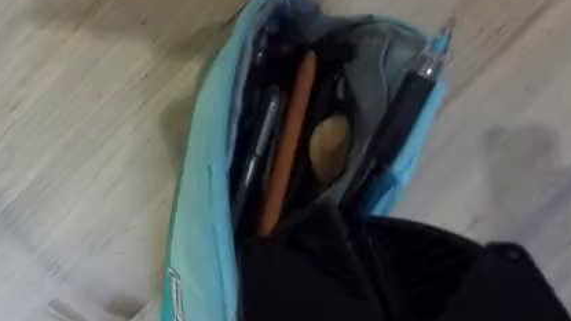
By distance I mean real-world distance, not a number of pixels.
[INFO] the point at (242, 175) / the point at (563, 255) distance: 0.245 meters
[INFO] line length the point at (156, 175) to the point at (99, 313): 0.097 meters
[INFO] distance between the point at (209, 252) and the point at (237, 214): 0.050 meters
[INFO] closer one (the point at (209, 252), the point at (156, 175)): the point at (209, 252)
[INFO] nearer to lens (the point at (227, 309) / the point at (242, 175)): the point at (227, 309)
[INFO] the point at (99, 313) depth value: 0.308 meters
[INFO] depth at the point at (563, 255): 0.374 meters
